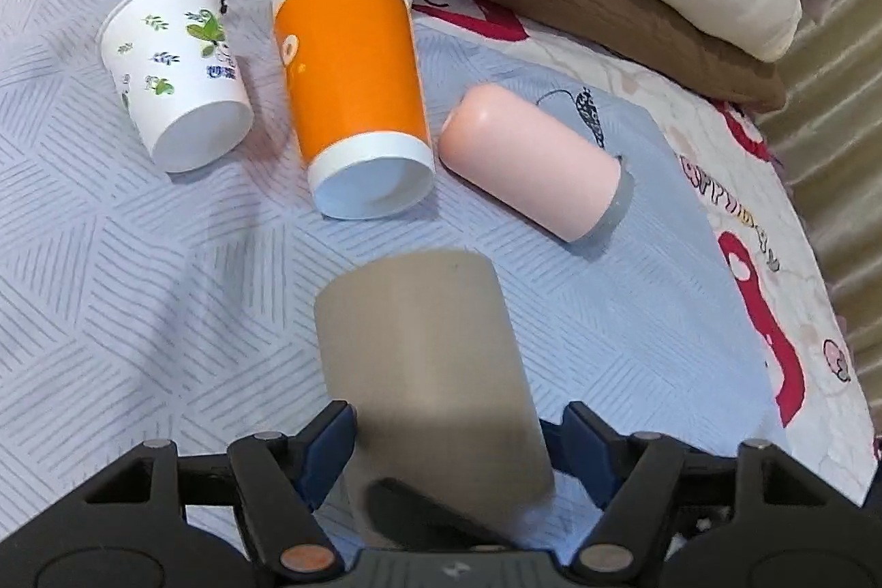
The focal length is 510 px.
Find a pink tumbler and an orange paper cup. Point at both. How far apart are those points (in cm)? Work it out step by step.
Pink tumbler: pixel (536, 165), depth ≈ 28.2 cm
Orange paper cup: pixel (352, 76), depth ≈ 22.3 cm
Offset in the image plane ≈ 10.0 cm
Depth offset = 28.2 - 22.3 = 5.9 cm
Straight-line distance = √(offset in the image plane² + depth offset²) = √(10.0² + 5.9²) = 11.6 cm
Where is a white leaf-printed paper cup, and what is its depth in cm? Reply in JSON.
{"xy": [175, 69], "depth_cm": 18.1}
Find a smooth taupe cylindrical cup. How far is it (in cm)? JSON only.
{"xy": [427, 370], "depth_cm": 14.6}
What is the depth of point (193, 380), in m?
0.18
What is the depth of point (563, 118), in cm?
40.5
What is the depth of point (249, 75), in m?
0.26
